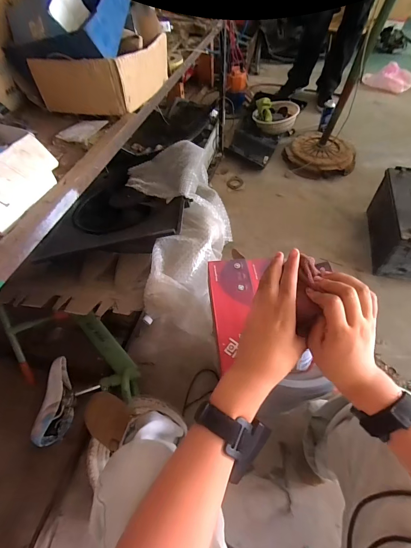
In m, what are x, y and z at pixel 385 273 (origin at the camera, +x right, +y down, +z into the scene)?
(0.671, -0.002, 1.097)

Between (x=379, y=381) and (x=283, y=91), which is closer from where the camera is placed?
(x=379, y=381)

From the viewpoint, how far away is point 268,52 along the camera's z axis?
7.492 ft

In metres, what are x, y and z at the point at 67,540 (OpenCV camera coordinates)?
(-0.337, 0.649, 0.714)

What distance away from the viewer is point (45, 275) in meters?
0.916

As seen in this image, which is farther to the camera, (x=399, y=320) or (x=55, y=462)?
(x=399, y=320)

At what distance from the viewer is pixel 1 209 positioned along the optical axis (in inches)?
18.73

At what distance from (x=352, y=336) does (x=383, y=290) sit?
92.4cm

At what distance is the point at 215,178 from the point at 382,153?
937mm

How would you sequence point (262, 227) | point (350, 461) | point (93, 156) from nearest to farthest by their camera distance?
point (350, 461), point (93, 156), point (262, 227)

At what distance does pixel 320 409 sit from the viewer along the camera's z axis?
2.193ft

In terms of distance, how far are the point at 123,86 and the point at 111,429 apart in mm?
785

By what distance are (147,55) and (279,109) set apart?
1203 millimetres

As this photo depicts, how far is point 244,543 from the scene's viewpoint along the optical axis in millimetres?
688

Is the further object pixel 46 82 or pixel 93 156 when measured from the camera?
pixel 46 82

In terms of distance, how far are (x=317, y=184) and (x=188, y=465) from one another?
139.4 cm

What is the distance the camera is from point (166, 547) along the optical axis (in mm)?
246

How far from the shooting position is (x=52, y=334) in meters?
0.976

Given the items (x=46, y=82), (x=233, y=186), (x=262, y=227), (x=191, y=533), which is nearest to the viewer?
(x=191, y=533)

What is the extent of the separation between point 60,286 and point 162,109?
1163 mm

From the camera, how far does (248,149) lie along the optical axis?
5.184ft

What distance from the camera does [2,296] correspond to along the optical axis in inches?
35.86

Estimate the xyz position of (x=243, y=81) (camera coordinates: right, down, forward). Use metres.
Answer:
(0.226, -1.137, 1.736)
